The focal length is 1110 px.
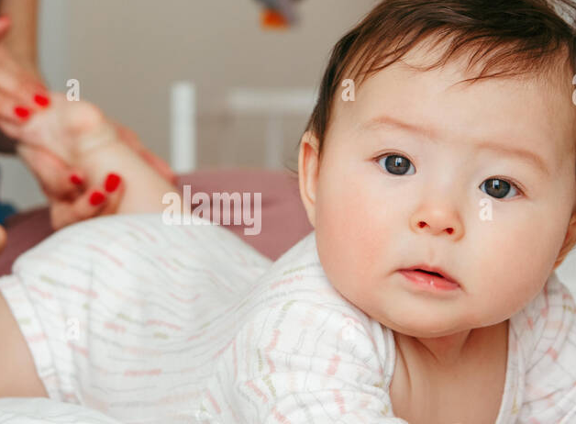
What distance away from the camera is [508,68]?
0.67 meters

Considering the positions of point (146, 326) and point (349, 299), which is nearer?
point (349, 299)

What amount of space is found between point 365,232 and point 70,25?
2.24 meters

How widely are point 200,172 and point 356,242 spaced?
70 centimetres

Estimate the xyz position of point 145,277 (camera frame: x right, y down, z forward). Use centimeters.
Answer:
(-12, 5, 90)

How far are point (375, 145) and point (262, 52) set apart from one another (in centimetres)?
208

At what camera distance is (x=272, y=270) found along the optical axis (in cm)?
75

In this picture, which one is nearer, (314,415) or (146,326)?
(314,415)

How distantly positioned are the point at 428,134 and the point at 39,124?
53cm

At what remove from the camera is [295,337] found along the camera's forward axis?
26.6 inches

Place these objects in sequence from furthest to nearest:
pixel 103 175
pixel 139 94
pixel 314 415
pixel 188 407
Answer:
pixel 139 94 > pixel 103 175 > pixel 188 407 > pixel 314 415

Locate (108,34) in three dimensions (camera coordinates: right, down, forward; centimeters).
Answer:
(-45, -44, 277)

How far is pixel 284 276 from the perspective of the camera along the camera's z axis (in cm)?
72

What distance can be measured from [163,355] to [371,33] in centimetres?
28

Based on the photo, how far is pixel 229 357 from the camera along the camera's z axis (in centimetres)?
71

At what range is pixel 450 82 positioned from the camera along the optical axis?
667mm

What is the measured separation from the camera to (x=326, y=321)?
0.68m

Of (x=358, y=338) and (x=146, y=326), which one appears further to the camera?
(x=146, y=326)

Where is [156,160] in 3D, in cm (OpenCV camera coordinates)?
(-14, -5, 118)

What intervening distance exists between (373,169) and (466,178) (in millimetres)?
55

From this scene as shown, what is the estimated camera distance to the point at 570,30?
0.72m

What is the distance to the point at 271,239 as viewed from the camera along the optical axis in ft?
3.91

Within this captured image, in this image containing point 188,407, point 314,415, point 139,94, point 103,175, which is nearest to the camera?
point 314,415
